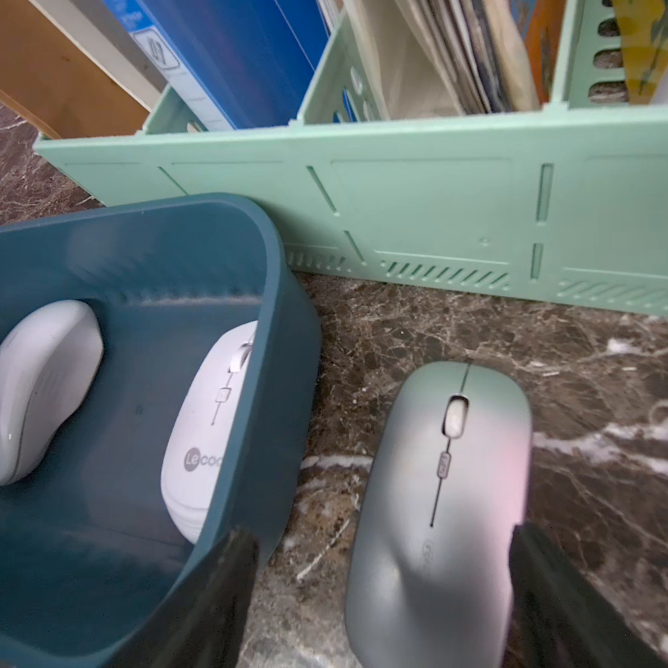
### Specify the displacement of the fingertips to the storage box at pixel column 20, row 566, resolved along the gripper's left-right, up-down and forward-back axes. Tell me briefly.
Travel 16.7 cm left, 7.9 cm down and 4.7 cm forward.

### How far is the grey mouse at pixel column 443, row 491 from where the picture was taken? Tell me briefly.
I'd say 13.2 cm.

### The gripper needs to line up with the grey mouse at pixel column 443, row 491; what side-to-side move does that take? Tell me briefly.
That's 2.3 cm right.

